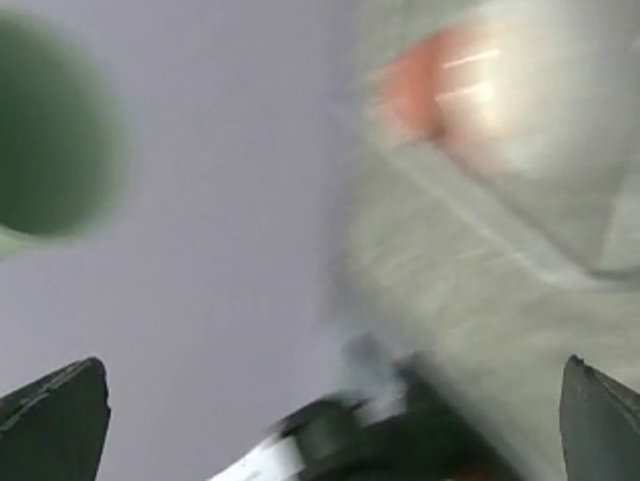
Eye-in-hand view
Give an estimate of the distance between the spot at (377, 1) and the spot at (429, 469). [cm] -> 43.8 cm
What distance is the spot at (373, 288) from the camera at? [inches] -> 33.0 in
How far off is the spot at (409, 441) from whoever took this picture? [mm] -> 604 mm
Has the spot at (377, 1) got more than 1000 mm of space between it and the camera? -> no
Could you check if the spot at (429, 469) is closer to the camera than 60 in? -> yes
